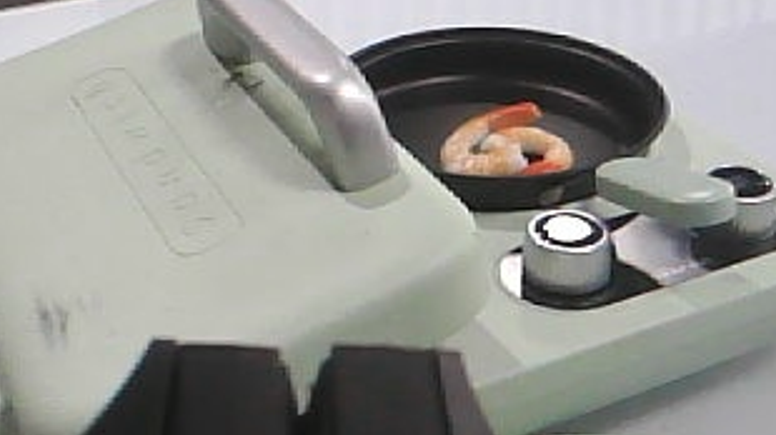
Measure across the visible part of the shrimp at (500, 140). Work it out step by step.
Real span ~ 5.4 cm
Edge pixels: (445, 144), (557, 136)
Span in the image = sqrt((557 - 445)**2 + (144 - 136)**2) = 112 px
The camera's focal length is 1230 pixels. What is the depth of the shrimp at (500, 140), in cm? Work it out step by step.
Distance from the camera = focal length * real span / span in the image = 1230 * 5.4 / 112 = 59.3 cm
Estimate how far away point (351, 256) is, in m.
0.406
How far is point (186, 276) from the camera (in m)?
0.415
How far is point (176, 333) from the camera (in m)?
0.395
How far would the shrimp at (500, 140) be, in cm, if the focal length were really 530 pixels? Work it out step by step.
Distance from the camera = focal length * real span / span in the image = 530 * 5.4 / 112 = 25.6 cm
